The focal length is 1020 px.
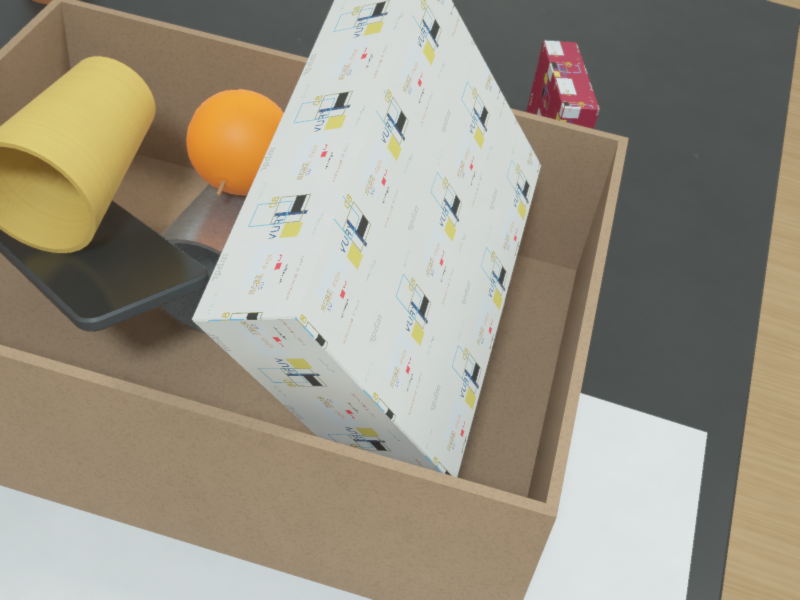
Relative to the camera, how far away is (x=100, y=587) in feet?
1.759

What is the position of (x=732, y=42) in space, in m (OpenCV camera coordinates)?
(0.326, -0.252, 1.004)

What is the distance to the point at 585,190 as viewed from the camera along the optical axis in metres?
0.693

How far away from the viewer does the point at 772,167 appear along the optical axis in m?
0.866

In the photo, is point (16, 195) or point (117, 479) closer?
point (117, 479)

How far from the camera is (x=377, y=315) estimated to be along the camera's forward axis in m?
0.471

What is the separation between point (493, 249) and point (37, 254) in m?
0.263

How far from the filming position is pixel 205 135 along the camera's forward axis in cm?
60.6

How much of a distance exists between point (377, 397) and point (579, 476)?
0.663ft

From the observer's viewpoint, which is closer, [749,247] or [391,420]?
[391,420]

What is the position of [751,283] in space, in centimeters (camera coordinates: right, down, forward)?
(26.1, -1.2, 76.1)

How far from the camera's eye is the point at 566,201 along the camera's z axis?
703 millimetres

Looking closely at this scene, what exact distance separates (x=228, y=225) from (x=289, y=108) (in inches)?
5.29

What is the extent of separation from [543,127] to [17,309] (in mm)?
360

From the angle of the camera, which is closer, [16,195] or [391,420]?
[391,420]

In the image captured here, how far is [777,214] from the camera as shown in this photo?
1943 millimetres

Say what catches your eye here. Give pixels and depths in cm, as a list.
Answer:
- box [379, 235]: 47.4 cm
- phone [109, 272]: 57.0 cm

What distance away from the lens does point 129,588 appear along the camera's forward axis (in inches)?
21.16
